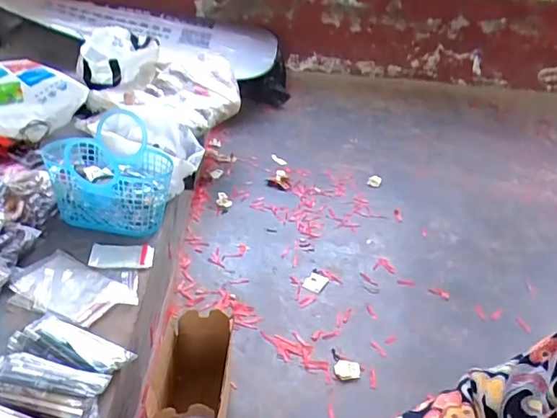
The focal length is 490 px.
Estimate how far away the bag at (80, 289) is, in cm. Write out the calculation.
Opposite edges: (20, 272), (136, 305)
True span: about 23.0 cm
Span in pixels = sqrt((136 - 20)^2 + (305 - 272)^2) = 121 px
Depth = focal length * true span / span in pixels = 490 * 23.0 / 121 = 93.1 cm
